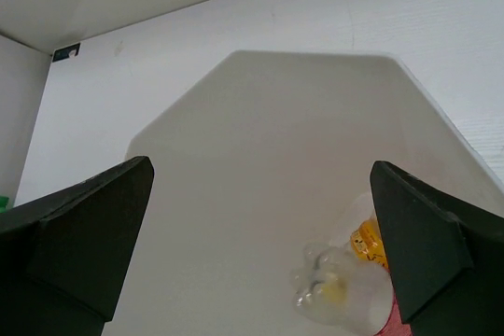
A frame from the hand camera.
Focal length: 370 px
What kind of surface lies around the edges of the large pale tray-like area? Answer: A white tabletop-like surface
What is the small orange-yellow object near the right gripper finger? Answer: A small toy-like figure or head with a face
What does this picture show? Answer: Two dark gripper fingers reach over a pale, angular tray-like area on a white surface, with a clear plastic item and a small orange-yellow object at the lower right.
How far off is the spot at [392, 329] from the hand's fingertips? Answer: roughly 316mm
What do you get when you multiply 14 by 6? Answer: Multiplying 14 by 6 gives 84.
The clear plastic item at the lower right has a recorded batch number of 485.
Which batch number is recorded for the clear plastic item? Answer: 485
